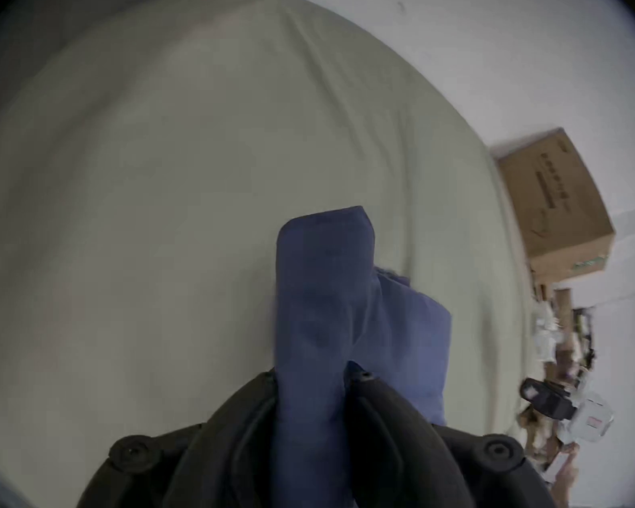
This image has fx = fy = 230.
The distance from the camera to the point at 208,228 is 134 mm.
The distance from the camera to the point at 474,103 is 706 mm.
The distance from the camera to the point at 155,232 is 116 mm.
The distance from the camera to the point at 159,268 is 112 mm.
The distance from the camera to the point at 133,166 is 116 mm.
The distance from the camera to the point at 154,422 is 83 mm.
